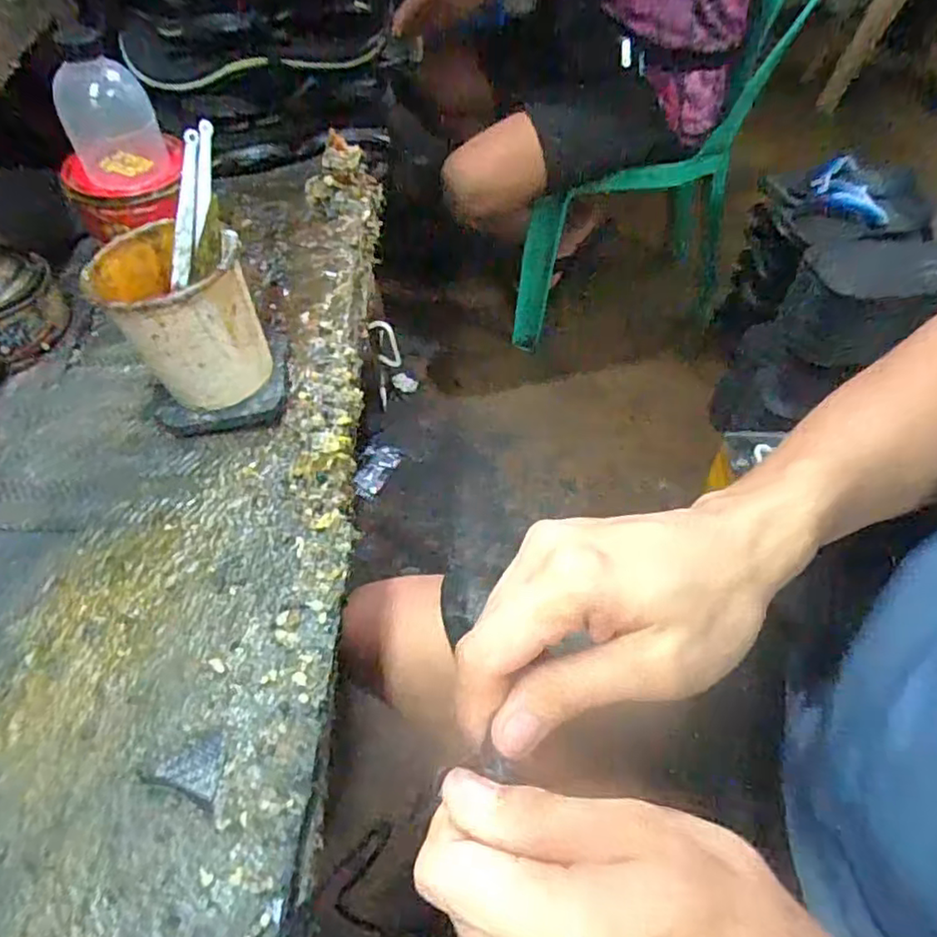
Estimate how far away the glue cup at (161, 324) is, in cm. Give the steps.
Opposite edges: (155, 221), (212, 411)
Actual size: about 13.9 cm
Apparent size = sqrt((212 - 155)^2 + (411 - 221)^2) = 198 px
Focal length: about 630 px
Distance = focal length * actual size / apparent size = 630 * 13.9 / 198 = 44.2 cm
